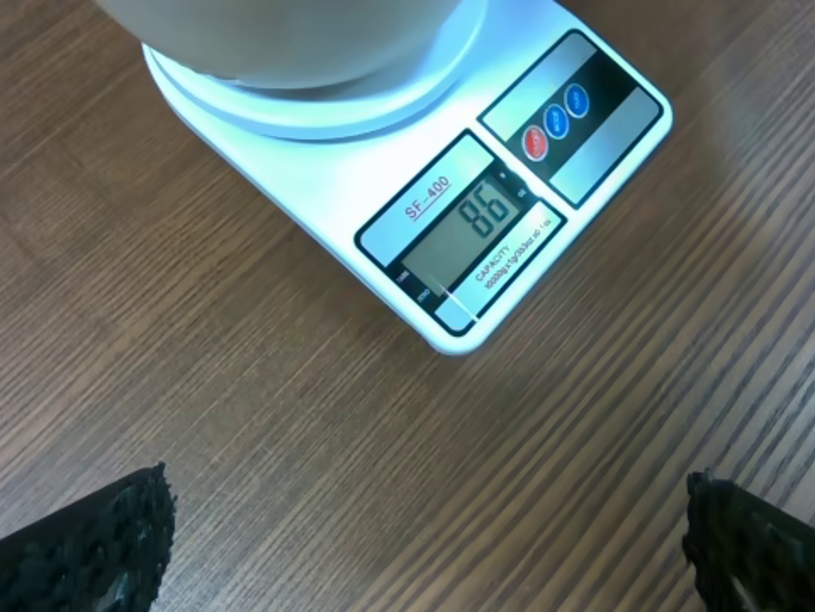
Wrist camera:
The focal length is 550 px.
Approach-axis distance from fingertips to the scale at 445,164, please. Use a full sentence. Moving straight along its axis, the tool tip reaches the level of the scale at 445,164 after 15.0 centimeters.
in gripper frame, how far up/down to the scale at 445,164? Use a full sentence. For the arm to point straight at the scale at 445,164, its up/down shift in the gripper's own frame is 2.7 centimeters up.
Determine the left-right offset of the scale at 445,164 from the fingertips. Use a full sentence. The off-center distance of the scale at 445,164 from the gripper centerline is 0.2 centimeters to the right.
